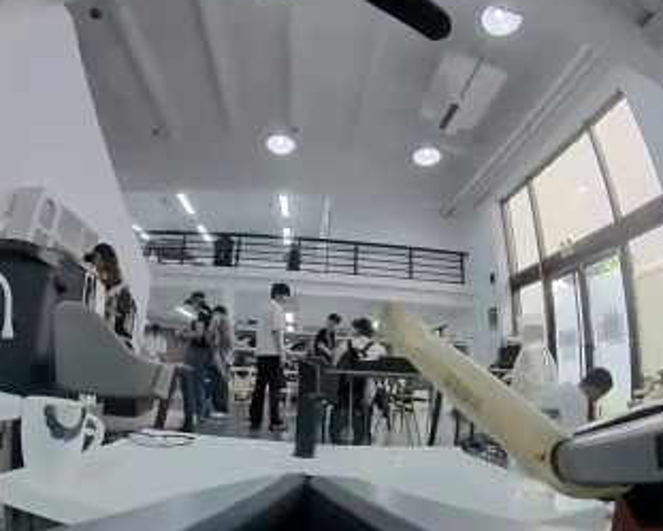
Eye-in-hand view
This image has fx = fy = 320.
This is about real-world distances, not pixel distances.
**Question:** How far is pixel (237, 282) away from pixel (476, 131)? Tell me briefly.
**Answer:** Estimated: 5.29 m.

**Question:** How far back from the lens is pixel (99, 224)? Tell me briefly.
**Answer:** Roughly 2.95 m from the viewpoint.

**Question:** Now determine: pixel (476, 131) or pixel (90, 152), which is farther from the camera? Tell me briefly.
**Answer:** Pixel (476, 131) is the more distant one.

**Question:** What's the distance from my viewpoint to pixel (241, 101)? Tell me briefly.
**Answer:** I'd estimate 5.66 m.

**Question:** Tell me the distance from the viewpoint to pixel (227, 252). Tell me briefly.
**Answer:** Roughly 6.36 m.

